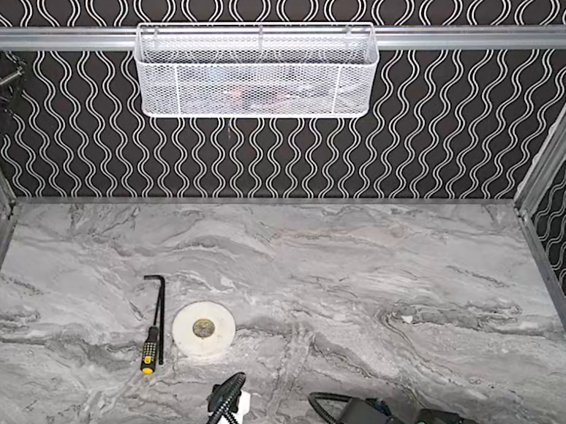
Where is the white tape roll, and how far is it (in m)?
(186, 340), 0.995 m
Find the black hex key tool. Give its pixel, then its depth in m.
(154, 340), 0.989 m
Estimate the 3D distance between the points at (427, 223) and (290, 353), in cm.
45.2
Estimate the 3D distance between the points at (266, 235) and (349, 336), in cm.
28.8
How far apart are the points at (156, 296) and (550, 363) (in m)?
0.730
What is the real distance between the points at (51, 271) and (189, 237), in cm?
28.8
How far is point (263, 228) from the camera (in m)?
1.177
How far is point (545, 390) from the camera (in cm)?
94.4
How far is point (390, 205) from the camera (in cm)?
123.2
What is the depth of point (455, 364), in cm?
98.7
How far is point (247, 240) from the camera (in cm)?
115.8
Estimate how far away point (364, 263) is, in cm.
111.5
